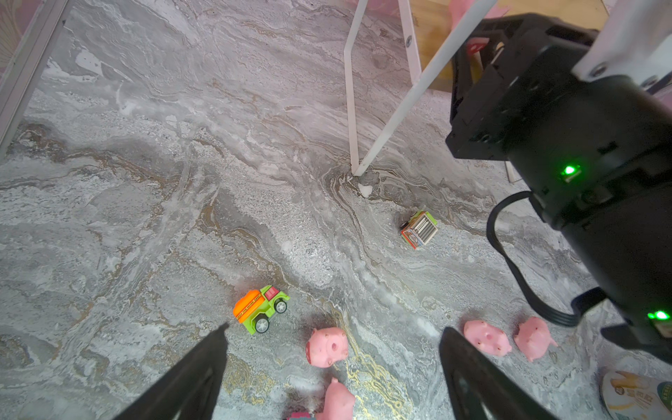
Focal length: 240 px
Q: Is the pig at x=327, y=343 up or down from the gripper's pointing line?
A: Down.
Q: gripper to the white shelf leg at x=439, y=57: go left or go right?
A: Right.
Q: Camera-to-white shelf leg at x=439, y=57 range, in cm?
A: Around 15.8 centimeters.
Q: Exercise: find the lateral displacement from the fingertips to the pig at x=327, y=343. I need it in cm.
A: 0.6 centimeters to the left.
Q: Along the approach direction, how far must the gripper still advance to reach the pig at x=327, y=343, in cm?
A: Around 8.9 centimeters.
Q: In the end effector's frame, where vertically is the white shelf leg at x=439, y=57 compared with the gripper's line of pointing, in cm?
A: 10.0 centimeters up.
